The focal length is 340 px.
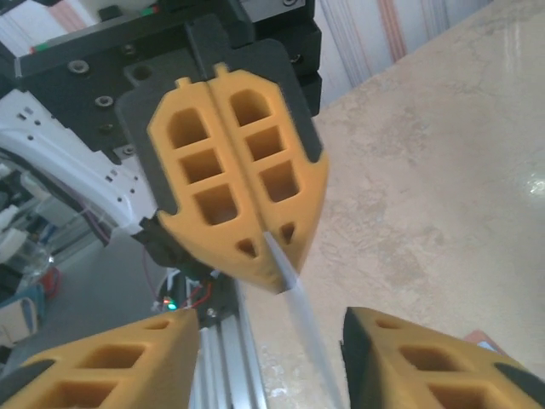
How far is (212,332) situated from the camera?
1.474 feet

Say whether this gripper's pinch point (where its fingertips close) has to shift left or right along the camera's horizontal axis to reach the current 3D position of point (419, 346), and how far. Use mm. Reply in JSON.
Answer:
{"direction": "right", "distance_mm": 31}

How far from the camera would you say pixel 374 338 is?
73 millimetres

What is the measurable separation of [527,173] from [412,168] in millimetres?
131

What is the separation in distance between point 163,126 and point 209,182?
2.0 cm

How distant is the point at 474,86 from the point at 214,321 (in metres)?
0.53

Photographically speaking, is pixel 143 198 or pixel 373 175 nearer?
pixel 143 198

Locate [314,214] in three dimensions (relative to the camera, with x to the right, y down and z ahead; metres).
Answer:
(0.013, 0.003, 0.097)

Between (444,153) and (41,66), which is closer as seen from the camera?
(41,66)

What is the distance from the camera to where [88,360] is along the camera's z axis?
0.07 m

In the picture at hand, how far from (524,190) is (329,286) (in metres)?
0.24

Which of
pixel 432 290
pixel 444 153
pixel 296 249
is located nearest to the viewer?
pixel 296 249

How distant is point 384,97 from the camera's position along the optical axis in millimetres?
617

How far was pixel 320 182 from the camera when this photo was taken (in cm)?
9.7

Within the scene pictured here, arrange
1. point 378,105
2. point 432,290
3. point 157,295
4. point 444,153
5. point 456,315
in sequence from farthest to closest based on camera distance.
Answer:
point 378,105
point 157,295
point 444,153
point 432,290
point 456,315

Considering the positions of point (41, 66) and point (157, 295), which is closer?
point (41, 66)

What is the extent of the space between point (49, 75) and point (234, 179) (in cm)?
6.7

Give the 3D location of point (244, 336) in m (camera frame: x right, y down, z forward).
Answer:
(-0.032, 0.169, 0.423)

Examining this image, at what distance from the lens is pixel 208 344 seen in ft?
1.44

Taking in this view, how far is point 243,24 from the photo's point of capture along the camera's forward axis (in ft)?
0.35

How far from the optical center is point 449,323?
0.32 m

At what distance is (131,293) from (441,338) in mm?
611

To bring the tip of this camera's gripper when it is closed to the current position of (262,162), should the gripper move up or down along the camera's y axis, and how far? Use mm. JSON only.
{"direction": "up", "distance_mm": 45}

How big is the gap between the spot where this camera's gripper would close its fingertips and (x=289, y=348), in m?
0.32

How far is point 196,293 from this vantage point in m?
0.50

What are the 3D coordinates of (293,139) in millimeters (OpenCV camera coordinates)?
(7, -18, 97)

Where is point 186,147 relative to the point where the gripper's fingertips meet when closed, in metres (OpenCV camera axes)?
(-0.025, -0.049, 0.001)
